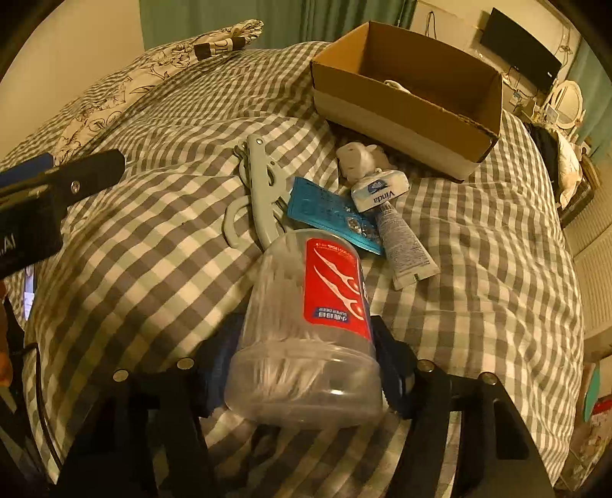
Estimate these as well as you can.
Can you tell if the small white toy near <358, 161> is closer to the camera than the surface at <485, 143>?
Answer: No.
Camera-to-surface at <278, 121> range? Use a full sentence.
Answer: The z-distance from the camera to the surface at <278, 121> is 21.7 cm.
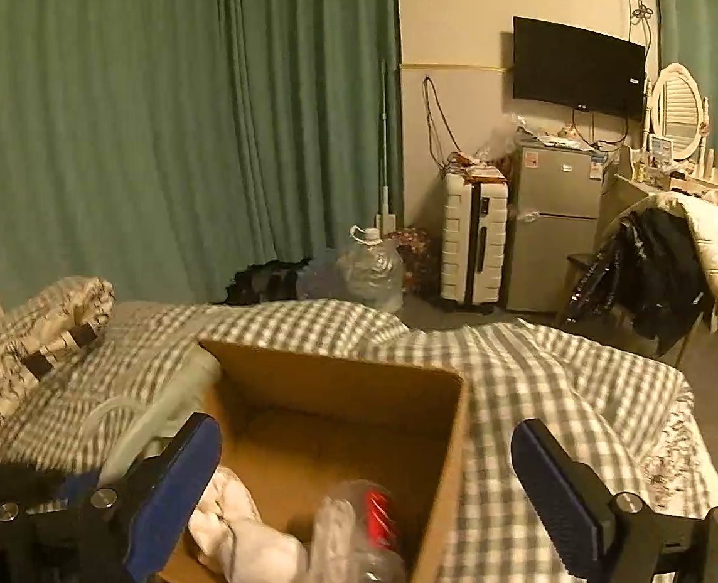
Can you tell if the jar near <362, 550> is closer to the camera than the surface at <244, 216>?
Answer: Yes.
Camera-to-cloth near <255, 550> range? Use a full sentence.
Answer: The z-distance from the camera to the cloth near <255, 550> is 20.7 cm.
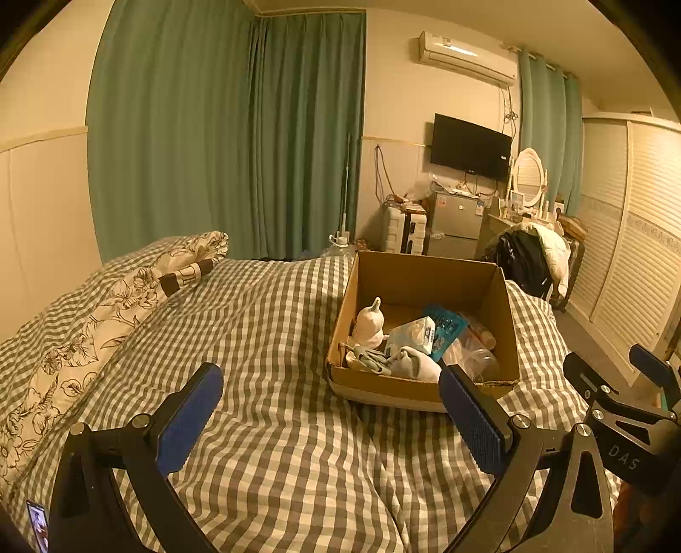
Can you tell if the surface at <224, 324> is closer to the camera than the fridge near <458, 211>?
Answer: Yes.
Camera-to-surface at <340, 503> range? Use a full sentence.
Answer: The z-distance from the camera to the surface at <340, 503> is 16.9 cm.
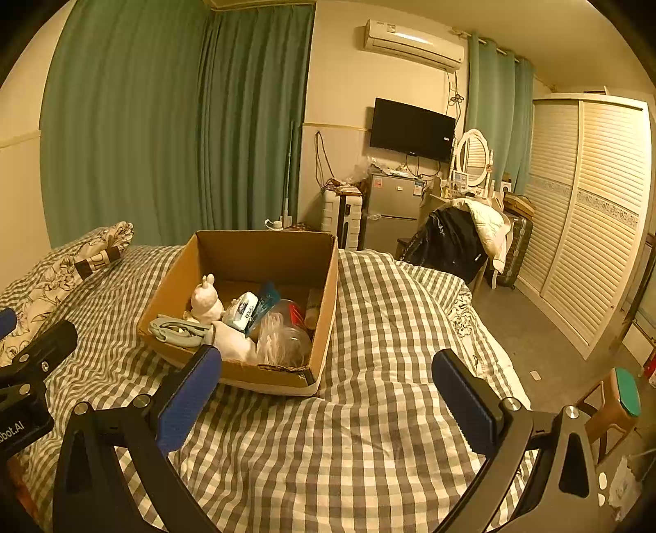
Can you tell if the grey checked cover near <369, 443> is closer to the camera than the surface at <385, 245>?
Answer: Yes.
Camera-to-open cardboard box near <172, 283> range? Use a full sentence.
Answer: The z-distance from the camera to the open cardboard box near <172, 283> is 29.8 cm.
